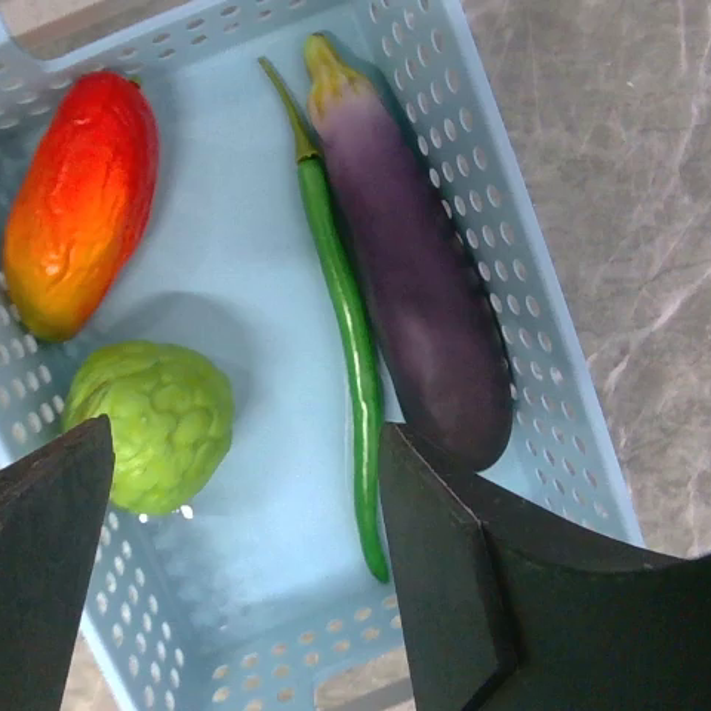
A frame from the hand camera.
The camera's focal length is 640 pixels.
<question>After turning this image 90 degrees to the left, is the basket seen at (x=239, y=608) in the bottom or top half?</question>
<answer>bottom</answer>
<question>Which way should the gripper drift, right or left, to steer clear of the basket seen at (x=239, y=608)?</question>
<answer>right</answer>
